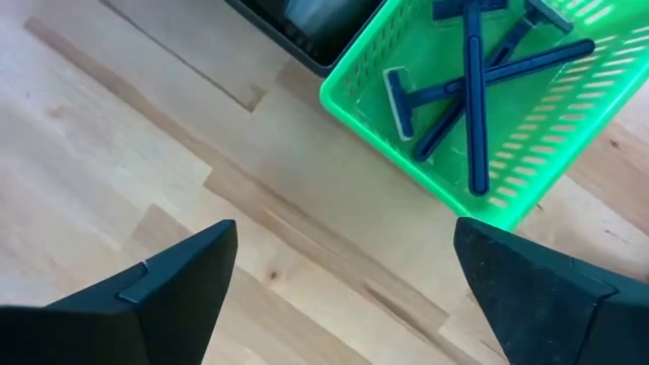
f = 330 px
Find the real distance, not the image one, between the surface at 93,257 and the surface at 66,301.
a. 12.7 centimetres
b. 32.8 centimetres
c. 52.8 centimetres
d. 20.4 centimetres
d. 20.4 centimetres
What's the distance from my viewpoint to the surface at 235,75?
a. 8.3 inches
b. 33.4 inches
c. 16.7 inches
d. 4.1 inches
a. 8.3 inches
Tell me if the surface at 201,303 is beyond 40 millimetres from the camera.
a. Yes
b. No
a. Yes
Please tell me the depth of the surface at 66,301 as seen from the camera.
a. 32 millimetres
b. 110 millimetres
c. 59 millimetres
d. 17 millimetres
c. 59 millimetres
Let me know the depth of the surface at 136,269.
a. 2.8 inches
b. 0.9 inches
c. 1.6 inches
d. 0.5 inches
a. 2.8 inches
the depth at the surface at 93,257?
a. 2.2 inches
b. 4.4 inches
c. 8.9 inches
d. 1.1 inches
c. 8.9 inches
